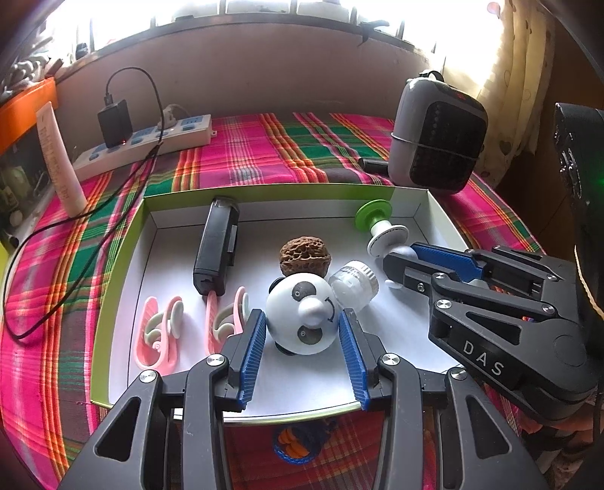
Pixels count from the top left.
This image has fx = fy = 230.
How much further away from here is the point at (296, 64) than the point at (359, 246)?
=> 17.2 cm
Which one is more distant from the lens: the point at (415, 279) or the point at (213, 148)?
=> the point at (213, 148)
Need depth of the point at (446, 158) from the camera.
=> 19.6 cm
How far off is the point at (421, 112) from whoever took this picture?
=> 16.5 cm
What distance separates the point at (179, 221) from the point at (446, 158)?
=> 26.5 cm
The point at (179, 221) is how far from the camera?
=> 16.6 cm
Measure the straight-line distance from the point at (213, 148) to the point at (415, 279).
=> 27.9 cm
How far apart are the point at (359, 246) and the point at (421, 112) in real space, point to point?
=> 14.2 cm
